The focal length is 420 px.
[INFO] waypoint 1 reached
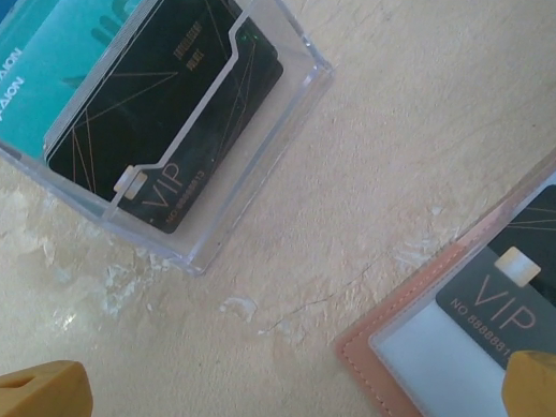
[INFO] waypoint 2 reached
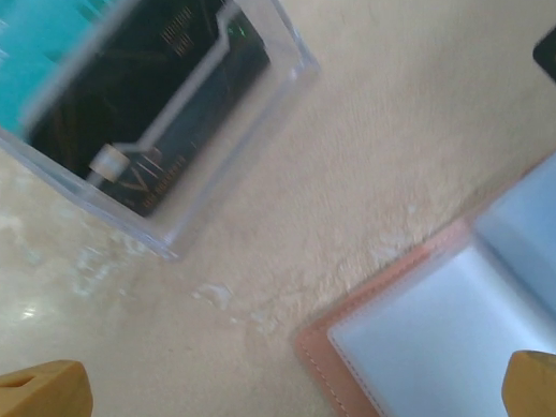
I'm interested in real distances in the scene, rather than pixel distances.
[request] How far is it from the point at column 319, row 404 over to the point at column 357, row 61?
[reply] About 13.9 centimeters apart.
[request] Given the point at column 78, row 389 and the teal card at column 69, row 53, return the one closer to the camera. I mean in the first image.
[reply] The point at column 78, row 389.
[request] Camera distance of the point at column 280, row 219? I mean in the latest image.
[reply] 16.8 centimeters from the camera.
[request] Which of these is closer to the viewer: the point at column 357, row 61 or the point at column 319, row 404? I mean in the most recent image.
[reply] It's the point at column 319, row 404.
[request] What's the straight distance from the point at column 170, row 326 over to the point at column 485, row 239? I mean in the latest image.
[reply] 12.2 centimeters
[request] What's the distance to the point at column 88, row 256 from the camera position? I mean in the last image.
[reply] 18.3 centimeters, roughly.
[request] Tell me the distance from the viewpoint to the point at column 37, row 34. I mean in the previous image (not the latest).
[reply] Depth: 15.1 centimeters.
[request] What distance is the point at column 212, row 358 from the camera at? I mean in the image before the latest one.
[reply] Its depth is about 16.1 centimeters.
